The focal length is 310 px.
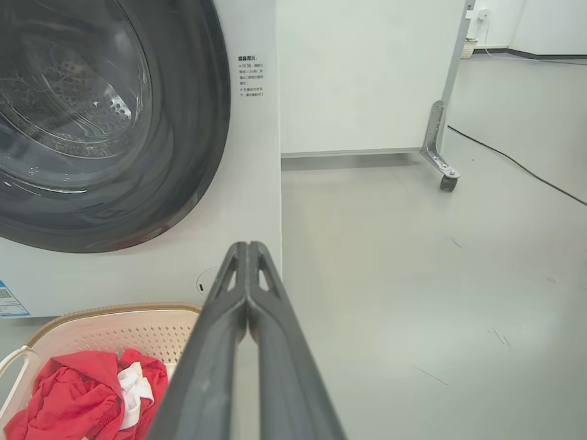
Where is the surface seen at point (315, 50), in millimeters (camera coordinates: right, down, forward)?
(61, -494, 959)

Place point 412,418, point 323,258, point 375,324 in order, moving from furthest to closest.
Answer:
1. point 323,258
2. point 375,324
3. point 412,418

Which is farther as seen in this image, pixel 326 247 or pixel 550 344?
pixel 326 247

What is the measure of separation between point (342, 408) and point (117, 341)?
0.38 m

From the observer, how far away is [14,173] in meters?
0.41

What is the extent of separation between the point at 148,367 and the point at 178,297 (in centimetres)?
13.6

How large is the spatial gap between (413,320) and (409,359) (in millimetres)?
93

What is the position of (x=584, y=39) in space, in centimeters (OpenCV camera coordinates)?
(201.4, -125.4, 236.1)

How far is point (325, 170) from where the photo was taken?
4.000ft

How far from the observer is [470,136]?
4.734ft

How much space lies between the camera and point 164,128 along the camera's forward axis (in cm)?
39.9

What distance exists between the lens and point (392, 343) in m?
0.58

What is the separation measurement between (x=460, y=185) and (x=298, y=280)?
692 millimetres

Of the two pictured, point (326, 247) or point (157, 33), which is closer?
point (157, 33)

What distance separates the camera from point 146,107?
1.312 feet

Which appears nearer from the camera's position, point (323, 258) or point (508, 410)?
point (508, 410)

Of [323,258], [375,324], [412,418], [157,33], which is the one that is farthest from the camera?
[323,258]

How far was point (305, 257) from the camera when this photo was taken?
0.79 m

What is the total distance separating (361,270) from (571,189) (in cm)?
78.3

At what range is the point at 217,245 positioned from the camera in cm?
52.4

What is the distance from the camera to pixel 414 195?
3.411ft

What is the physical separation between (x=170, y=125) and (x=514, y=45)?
10.184 feet

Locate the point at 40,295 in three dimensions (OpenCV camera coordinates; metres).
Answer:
(-0.482, 0.142, 0.537)
